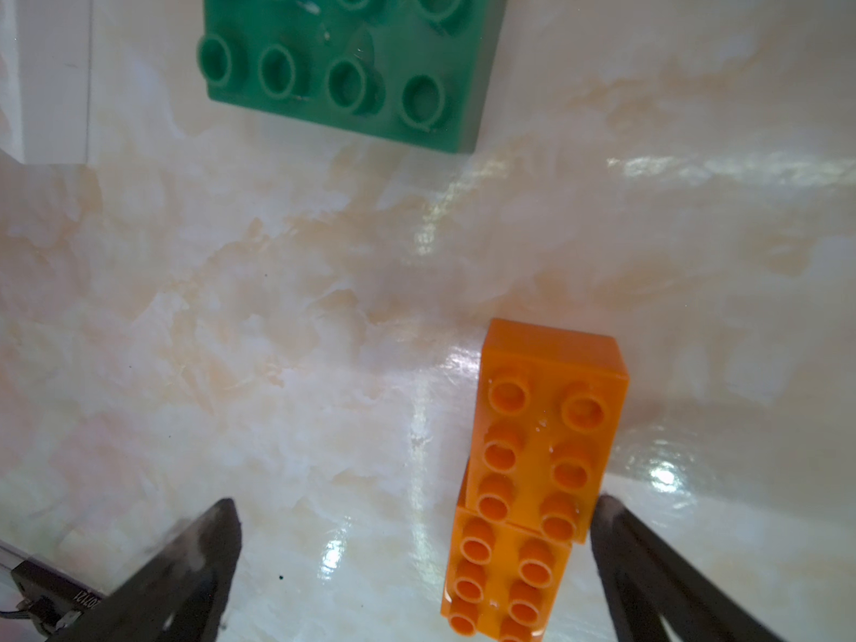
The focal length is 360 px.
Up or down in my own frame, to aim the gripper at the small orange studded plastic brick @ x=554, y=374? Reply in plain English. In the gripper's frame, pointing straight at the small orange studded plastic brick @ x=554, y=374 requires the gripper to move up.
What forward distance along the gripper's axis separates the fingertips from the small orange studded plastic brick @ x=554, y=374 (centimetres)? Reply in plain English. In the gripper's forward direction, the gap from the tips to the small orange studded plastic brick @ x=554, y=374 measures 0.5 cm.
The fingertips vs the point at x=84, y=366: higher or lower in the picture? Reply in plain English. The fingertips are lower in the picture.
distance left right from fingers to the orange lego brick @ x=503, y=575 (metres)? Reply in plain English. The off-center distance of the orange lego brick @ x=503, y=575 from the gripper centerline is 0.027 m to the right.
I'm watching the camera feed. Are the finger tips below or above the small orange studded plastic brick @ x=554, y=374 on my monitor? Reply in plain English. In the photo, the finger tips are below the small orange studded plastic brick @ x=554, y=374.
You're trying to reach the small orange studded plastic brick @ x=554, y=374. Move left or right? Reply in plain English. To reach the small orange studded plastic brick @ x=554, y=374, the hand has to go right.
